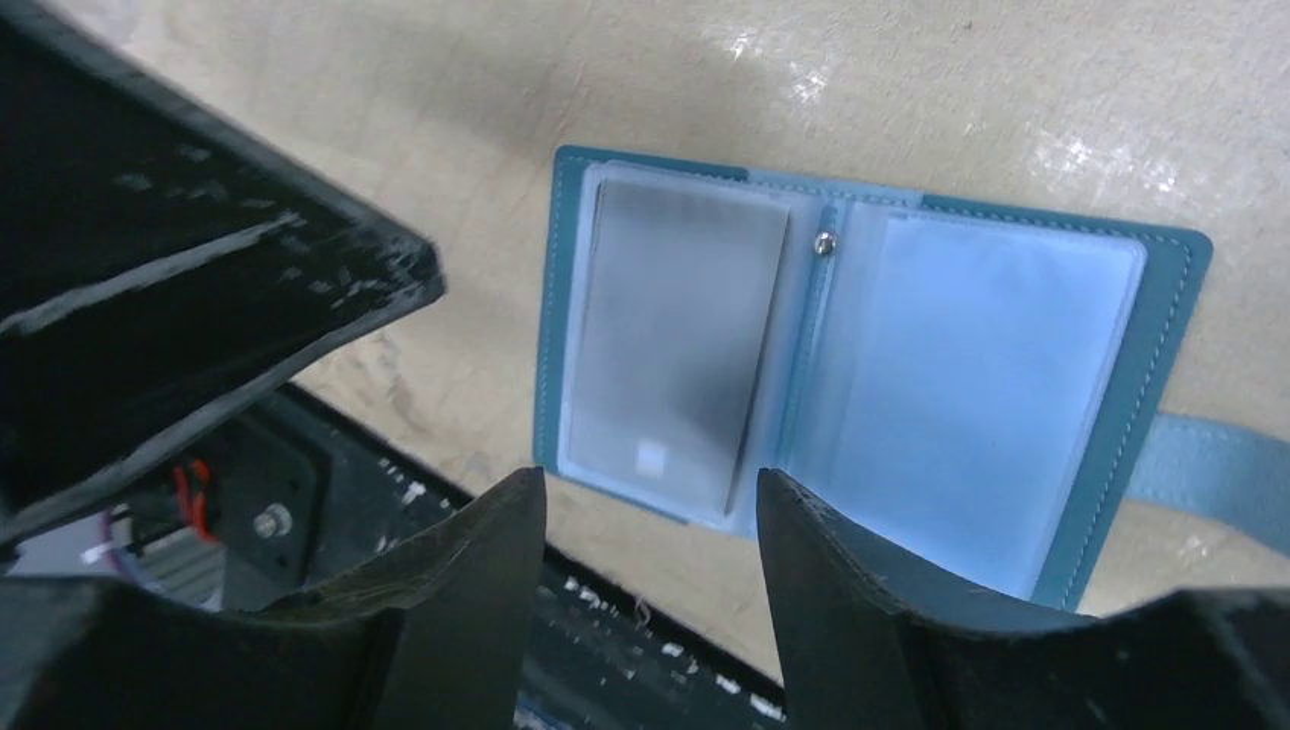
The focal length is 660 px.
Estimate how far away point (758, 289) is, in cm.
16.8
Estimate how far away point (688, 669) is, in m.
0.217
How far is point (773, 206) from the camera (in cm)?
16.2
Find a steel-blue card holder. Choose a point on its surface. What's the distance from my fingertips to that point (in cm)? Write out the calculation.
Where the fingertips would meet: pixel (649, 491), depth: about 14.8 cm
Steel-blue card holder: pixel (902, 342), depth: about 15.8 cm
Forward = object depth - fingertip depth = 15.8 - 14.8 = 1.0 cm
Right of the fingertips: about 6.1 cm
Down from the fingertips: about -3.4 cm
Distance = sqrt(forward^2 + right^2 + down^2) = sqrt(1.0^2 + 6.1^2 + (-3.4)^2) = 7.1 cm
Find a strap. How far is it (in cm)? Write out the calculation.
Location: (1211, 472)
Edge pixels: (1210, 516), (1242, 429)
Size in the image = sqrt((1242 - 1210)^2 + (516 - 429)^2) = 93 px
Physical size: about 2.1 cm
Depth = focal length * physical size / size in the image = 660 * 2.1 / 93 = 14.9 cm
